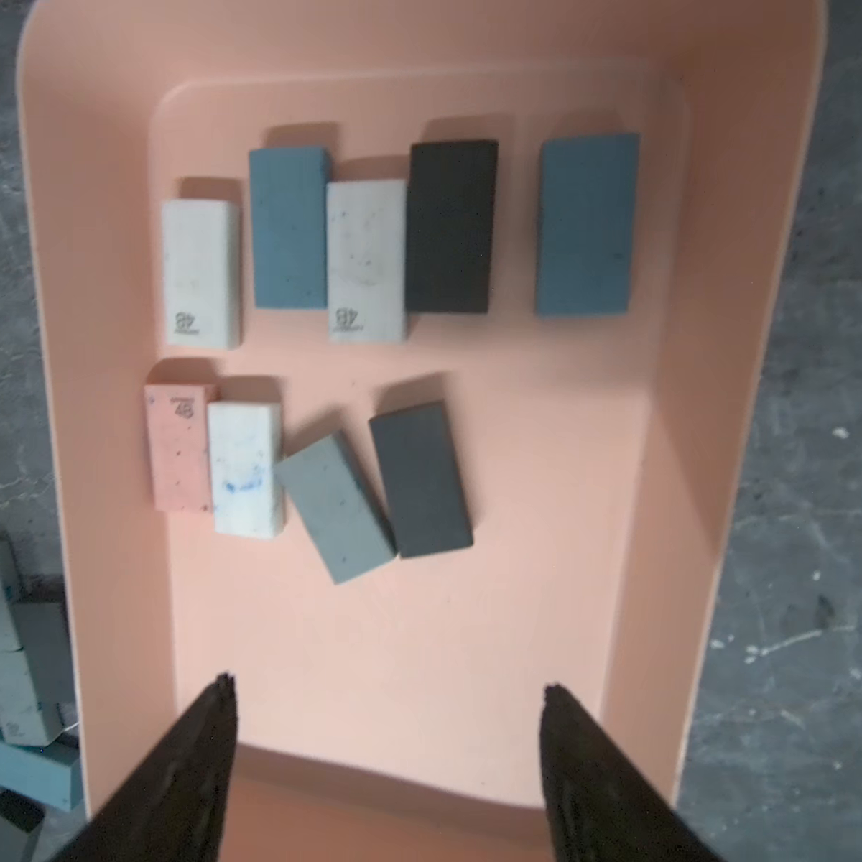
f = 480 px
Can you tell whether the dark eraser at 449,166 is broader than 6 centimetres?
No.
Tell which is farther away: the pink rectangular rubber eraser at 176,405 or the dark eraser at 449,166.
The pink rectangular rubber eraser.
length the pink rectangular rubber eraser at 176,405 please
~4.4 centimetres.
